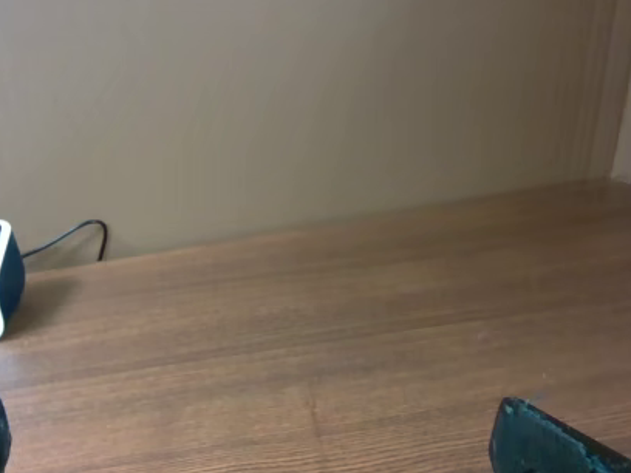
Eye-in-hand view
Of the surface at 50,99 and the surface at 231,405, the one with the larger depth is the surface at 50,99.
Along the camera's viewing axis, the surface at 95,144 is 56.2 cm out.
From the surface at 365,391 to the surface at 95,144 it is 41.4 cm.
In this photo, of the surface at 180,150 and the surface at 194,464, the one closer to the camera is the surface at 194,464.
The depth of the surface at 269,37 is 56.4 cm.
